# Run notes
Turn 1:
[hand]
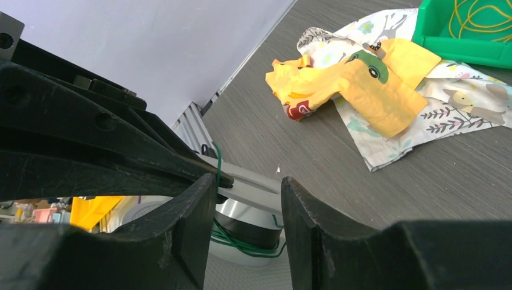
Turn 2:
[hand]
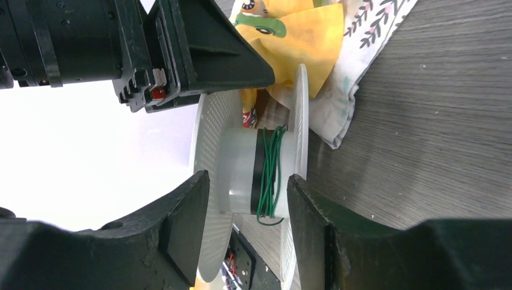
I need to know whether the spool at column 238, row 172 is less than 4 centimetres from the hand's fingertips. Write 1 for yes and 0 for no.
0

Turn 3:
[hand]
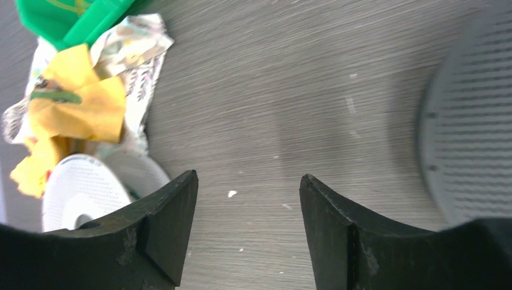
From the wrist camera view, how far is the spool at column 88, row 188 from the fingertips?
24.3 centimetres.

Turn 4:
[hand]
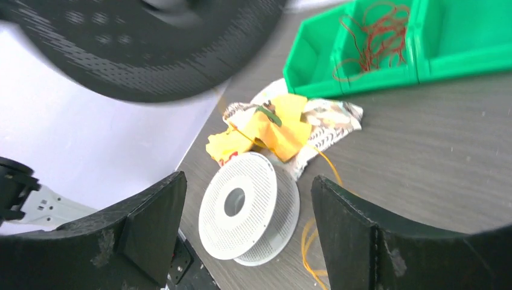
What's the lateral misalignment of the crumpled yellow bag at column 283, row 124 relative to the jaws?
6.8 centimetres to the right.

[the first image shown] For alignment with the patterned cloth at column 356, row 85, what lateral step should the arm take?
15.0 centimetres to the right.

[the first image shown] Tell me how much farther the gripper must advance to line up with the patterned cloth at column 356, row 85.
22.1 centimetres.

